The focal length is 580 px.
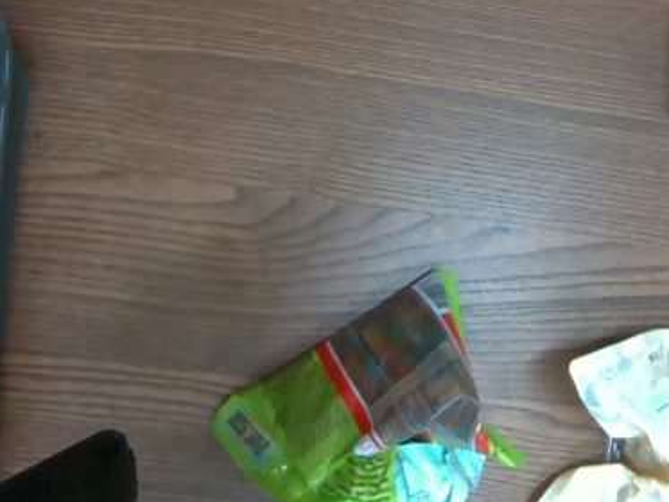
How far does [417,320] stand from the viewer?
1.152 feet

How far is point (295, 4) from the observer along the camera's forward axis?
1.356 feet

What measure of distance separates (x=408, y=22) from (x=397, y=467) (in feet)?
0.973

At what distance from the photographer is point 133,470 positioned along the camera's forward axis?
100mm

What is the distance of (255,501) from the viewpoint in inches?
15.23

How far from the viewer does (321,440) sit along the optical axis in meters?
0.342

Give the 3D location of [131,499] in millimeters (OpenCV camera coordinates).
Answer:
(-33, 41, 102)

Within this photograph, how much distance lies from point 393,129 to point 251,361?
18.2 centimetres

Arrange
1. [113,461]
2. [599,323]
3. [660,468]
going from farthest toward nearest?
[599,323] > [660,468] > [113,461]

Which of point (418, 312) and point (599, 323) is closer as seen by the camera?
point (418, 312)

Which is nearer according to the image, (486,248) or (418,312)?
(418,312)

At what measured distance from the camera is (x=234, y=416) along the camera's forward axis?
14.94 inches

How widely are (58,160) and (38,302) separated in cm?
9.1

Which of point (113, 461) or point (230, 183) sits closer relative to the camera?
point (113, 461)

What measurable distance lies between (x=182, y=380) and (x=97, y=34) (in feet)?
0.769

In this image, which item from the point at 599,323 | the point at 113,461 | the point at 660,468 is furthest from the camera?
the point at 599,323

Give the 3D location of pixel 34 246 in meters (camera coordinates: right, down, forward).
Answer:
(-0.187, -0.003, 0.405)

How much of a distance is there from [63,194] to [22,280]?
60mm

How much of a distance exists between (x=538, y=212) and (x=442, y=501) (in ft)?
0.663

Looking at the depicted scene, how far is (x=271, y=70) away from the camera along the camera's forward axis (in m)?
0.410

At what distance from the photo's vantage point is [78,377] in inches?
15.64

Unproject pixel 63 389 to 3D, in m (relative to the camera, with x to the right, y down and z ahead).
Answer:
(-0.167, 0.088, 0.397)

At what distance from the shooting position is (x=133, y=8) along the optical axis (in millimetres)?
416
